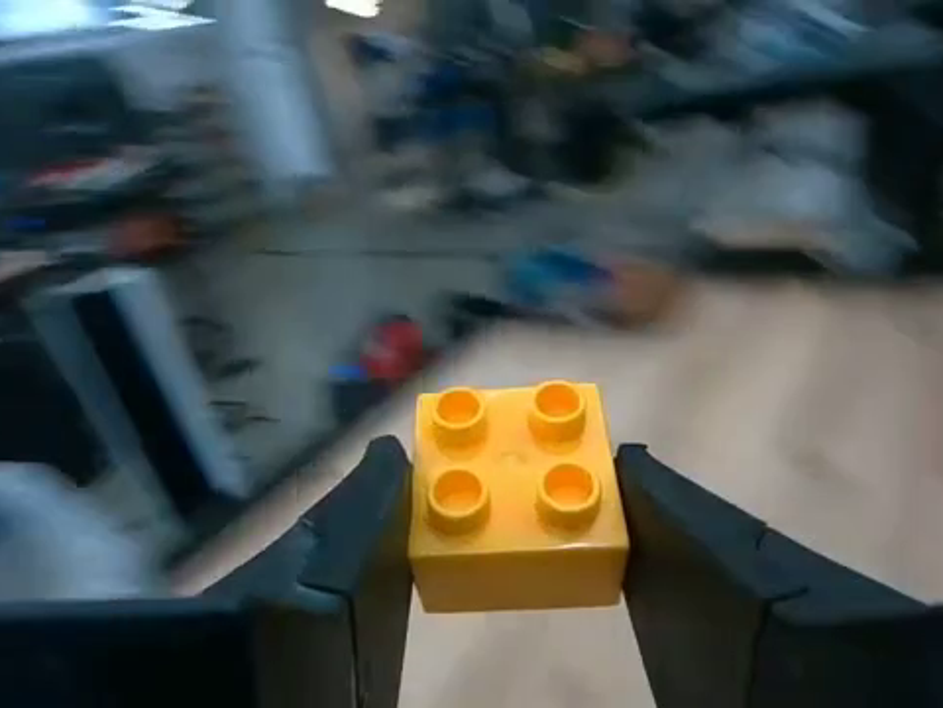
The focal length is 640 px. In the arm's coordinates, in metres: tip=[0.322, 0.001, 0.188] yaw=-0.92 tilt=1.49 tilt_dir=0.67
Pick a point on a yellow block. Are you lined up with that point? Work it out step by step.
Yellow block: pixel (517, 498)
Where the gripper would land if it went straight down: (518, 471)
Offset right in the image ≈ 0.000 m
Offset up in the image ≈ -0.014 m
Image right, in the arm's axes = (cos(yaw), sin(yaw)) = (cos(-0.92), sin(-0.92)) = (0.606, -0.796)
Image up, in the arm's axes = (-sin(yaw), cos(yaw)) = (0.796, 0.606)
Move = offset right · image right + offset up · image up = 0.000 · (0.606, -0.796) + (-0.014) · (0.796, 0.606) = (-0.011, -0.008) m
New position = tip + move = (0.322, 0.001) + (-0.011, -0.008) = (0.311, -0.007) m
Length of the move = √((-0.011)² + (-0.008)²) = 0.014 m
Lined up (within 0.02 m)? 0.014 < 0.02, so yes
